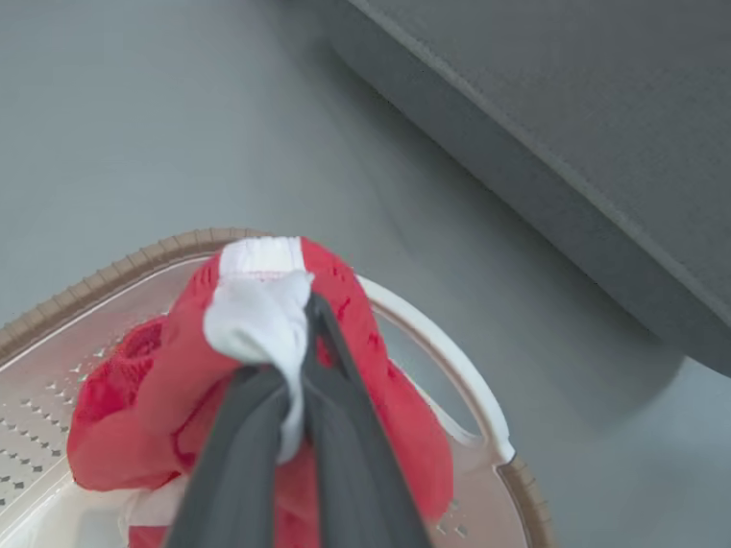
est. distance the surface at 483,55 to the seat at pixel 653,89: 10 cm
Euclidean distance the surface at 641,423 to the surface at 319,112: 42 cm
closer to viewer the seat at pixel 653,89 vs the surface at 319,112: the seat at pixel 653,89
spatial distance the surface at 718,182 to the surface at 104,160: 43 cm
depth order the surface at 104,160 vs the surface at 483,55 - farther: the surface at 104,160
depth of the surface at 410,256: 44 cm
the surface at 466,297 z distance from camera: 44 cm
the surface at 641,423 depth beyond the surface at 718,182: 16 cm
